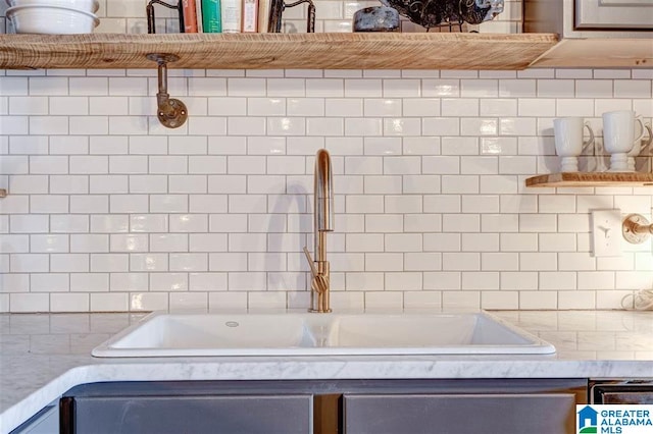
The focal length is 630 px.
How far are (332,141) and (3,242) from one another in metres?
0.96

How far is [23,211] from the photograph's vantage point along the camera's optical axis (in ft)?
5.81

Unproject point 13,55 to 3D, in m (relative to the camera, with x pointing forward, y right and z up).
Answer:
(1.62, -0.80, 0.42)

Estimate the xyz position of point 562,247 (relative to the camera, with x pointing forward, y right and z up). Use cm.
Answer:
(182, 68, -9)

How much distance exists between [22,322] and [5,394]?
2.35ft

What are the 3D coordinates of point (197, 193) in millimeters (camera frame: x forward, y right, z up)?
(1789, -366, 68)

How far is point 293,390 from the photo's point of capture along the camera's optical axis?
3.84 ft

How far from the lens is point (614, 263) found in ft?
5.95

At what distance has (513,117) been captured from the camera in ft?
5.98

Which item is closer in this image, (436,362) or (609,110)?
(436,362)

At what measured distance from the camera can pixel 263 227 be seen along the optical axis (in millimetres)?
1797

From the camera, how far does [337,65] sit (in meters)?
1.76

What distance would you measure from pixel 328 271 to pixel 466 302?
431mm

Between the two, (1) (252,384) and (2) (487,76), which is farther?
(2) (487,76)

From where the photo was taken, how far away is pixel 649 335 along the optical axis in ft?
4.67

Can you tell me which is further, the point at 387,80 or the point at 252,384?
the point at 387,80

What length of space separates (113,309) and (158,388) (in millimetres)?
689

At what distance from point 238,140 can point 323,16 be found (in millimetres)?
430

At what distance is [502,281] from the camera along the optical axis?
1.81 metres

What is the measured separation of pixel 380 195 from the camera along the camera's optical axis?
1807 millimetres

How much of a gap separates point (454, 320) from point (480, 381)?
49 cm
